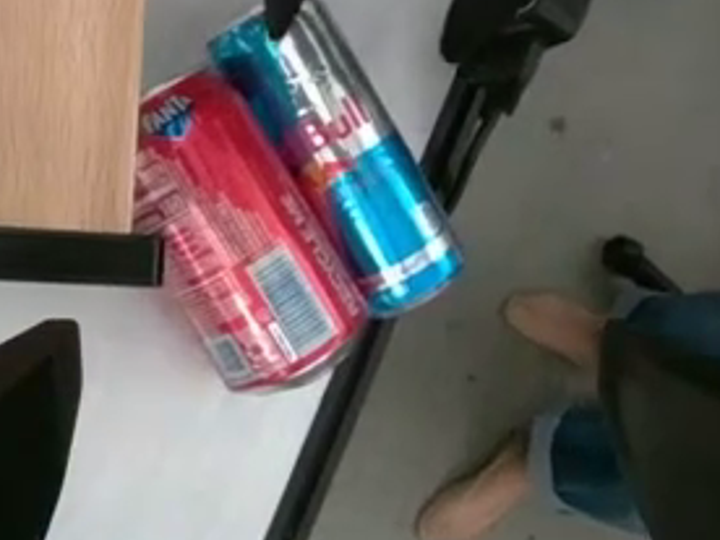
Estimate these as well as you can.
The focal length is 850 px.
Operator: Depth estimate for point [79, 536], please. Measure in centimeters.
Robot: Depth: 34.8 cm.
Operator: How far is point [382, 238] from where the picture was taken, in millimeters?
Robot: Maybe 341 mm.
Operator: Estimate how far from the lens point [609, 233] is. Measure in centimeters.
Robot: About 146.9 cm from the camera.
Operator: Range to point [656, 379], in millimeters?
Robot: Looks like 98 mm.
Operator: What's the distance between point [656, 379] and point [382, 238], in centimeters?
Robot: They're about 24.5 cm apart.
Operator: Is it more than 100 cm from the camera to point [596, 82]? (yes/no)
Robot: Yes.
